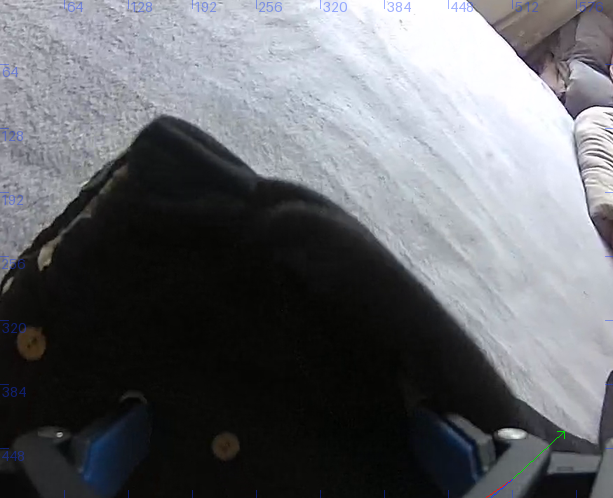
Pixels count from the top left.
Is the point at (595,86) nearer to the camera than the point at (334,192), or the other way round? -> In the depth comparison of the point at (334,192) and the point at (595,86), the closer one is the point at (334,192).
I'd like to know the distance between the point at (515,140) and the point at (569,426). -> A string stretched from the point at (515,140) to the point at (569,426) would measure 0.487 m.
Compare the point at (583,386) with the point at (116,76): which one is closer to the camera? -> Of the point at (583,386) and the point at (116,76), the lower depth value goes to the point at (116,76).
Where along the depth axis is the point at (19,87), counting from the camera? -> From the lens, the point at (19,87) is about 0.228 m away.
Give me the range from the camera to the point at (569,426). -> The range from the camera to the point at (569,426) is 0.427 m.
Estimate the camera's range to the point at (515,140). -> From where the picture was taken, the point at (515,140) is about 0.771 m away.
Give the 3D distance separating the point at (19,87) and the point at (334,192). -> As the crow flies, the point at (19,87) to the point at (334,192) is 0.210 m.
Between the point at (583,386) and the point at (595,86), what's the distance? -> The estimated distance from the point at (595,86) to the point at (583,386) is 1.629 m.
